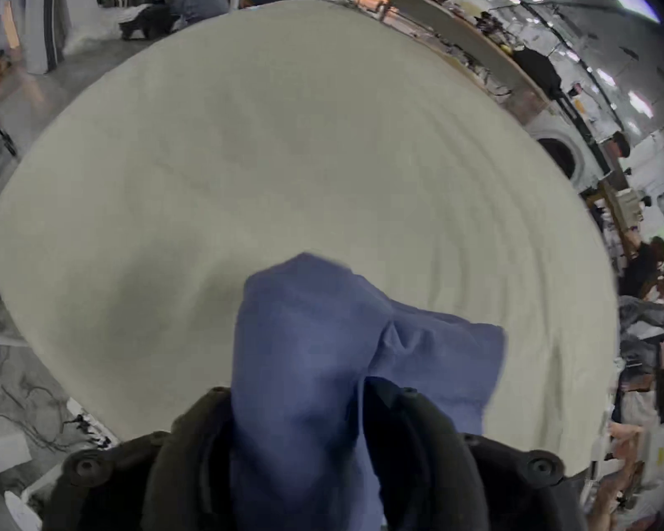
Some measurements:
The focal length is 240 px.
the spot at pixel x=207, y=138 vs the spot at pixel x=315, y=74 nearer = the spot at pixel x=207, y=138
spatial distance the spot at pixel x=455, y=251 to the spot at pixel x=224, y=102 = 282 millimetres
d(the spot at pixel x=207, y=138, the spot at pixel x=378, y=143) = 171 millimetres
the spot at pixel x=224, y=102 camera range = 194 millimetres
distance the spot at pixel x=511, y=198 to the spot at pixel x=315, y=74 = 327 millimetres
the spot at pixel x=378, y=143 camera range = 229 millimetres
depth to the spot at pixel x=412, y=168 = 232 millimetres
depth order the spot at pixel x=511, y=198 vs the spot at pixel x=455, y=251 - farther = the spot at pixel x=511, y=198
